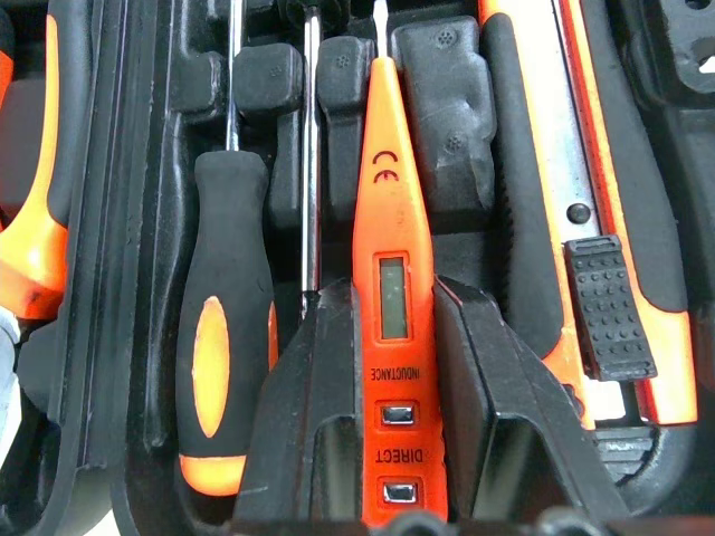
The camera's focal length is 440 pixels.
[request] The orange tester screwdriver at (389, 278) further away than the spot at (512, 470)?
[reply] yep
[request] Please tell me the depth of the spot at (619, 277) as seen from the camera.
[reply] 9.3 centimeters
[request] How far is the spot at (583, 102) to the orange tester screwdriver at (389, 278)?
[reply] 6.3 centimeters
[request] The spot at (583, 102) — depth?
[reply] 10.2 centimeters
